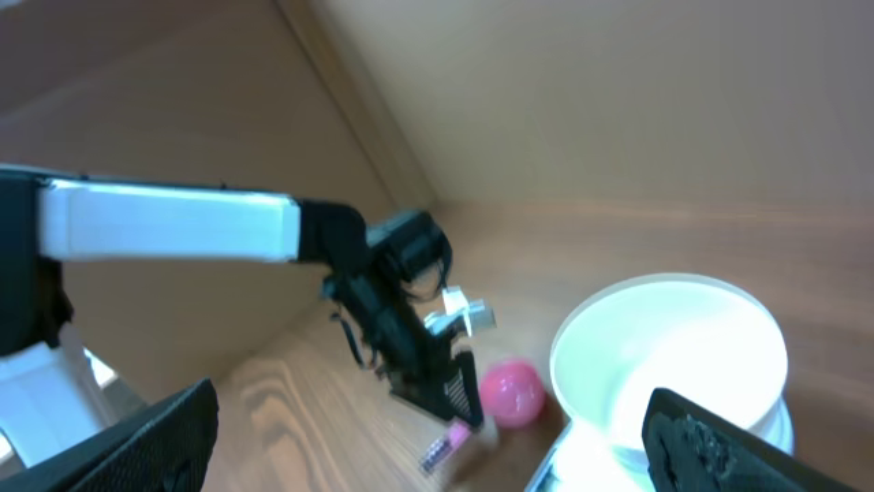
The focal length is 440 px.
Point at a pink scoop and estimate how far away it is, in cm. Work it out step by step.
Location: (511, 387)
Edge pixels: (501, 362), (522, 425)
Span in pixels = √((522 - 501)² + (425 - 362)²) = 66 px
True span ≈ 6.7 cm
Depth = focal length × true span / span in pixels = 440 × 6.7 / 66 = 44.7 cm
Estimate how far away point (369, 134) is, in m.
1.064
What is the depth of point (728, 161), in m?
0.565
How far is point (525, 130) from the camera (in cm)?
78.6
